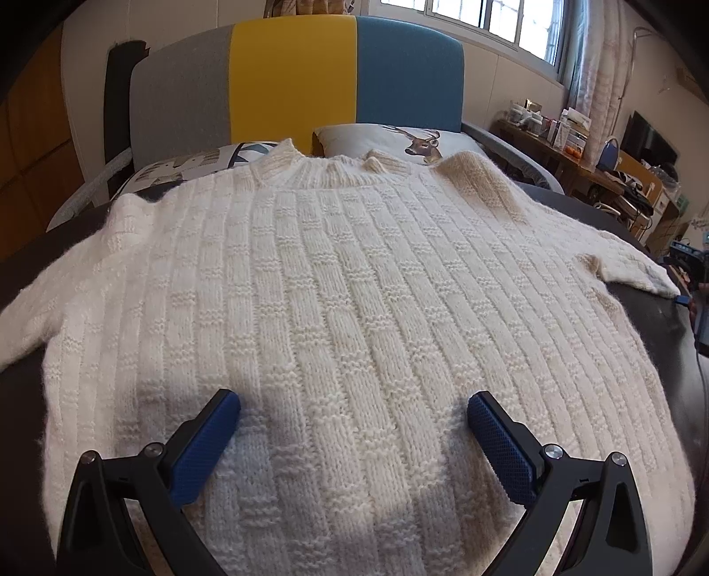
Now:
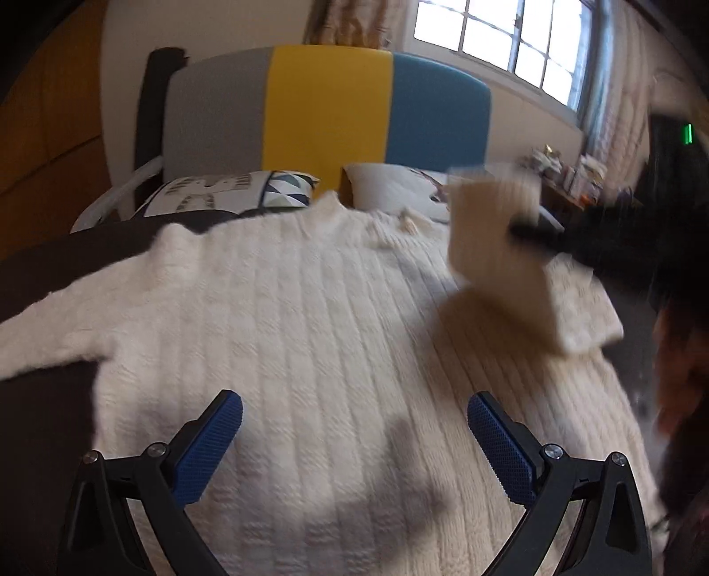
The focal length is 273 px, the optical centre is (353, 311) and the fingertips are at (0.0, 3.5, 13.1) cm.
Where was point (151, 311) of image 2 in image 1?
[101, 280]
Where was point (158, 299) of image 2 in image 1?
[108, 267]
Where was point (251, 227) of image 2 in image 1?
[204, 184]
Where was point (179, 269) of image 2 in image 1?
[130, 235]
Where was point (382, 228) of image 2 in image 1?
[343, 168]
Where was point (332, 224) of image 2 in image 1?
[289, 170]
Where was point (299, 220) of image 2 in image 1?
[252, 170]
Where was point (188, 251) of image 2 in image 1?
[140, 217]
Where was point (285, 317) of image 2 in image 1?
[229, 261]
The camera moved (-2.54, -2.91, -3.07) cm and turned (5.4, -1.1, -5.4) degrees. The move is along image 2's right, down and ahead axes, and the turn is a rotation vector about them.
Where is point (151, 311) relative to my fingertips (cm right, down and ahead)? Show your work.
In image 1: (101, 280)
Lens distortion: too large to triangulate
Estimated depth ≈ 17.6 cm
Right of the camera ≈ -16.2 cm
Down from the camera ≈ 0.0 cm
Offset = (right, down, depth) − fingertips = (-16.2, 0.0, 17.6) − (0.0, 3.5, 13.1) = (-16.2, -3.5, 4.5) cm
Between the fingers? no
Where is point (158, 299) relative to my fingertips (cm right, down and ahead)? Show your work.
In image 1: (108, 267)
Lens distortion: too large to triangulate
Estimated depth ≈ 18.5 cm
Right of the camera ≈ -16.1 cm
Down from the camera ≈ -1.0 cm
Offset = (right, down, depth) − fingertips = (-16.1, -1.0, 18.5) − (0.0, 3.5, 13.1) = (-16.1, -4.5, 5.4) cm
Between the fingers? no
